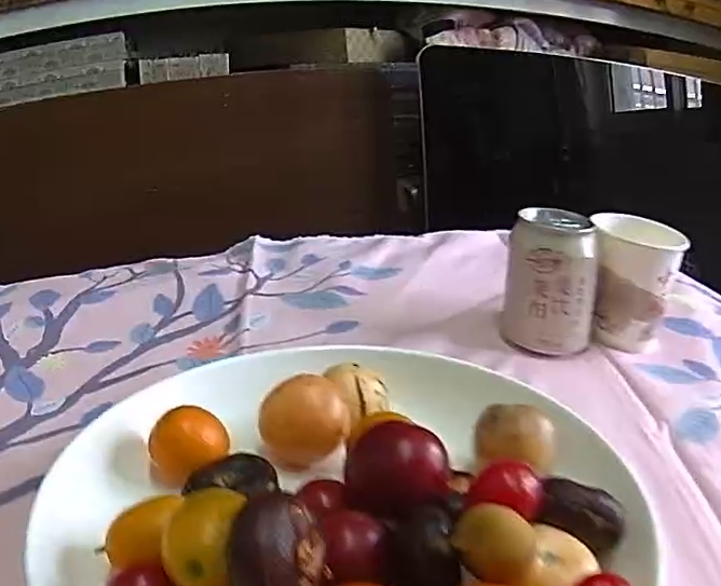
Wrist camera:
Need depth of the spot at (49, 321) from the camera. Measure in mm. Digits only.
475
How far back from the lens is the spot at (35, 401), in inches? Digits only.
14.6
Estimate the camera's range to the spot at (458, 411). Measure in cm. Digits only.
34.5
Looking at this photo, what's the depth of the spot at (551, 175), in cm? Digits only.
118.1
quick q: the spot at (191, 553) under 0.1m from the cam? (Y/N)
N
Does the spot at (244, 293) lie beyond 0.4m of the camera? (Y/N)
Y
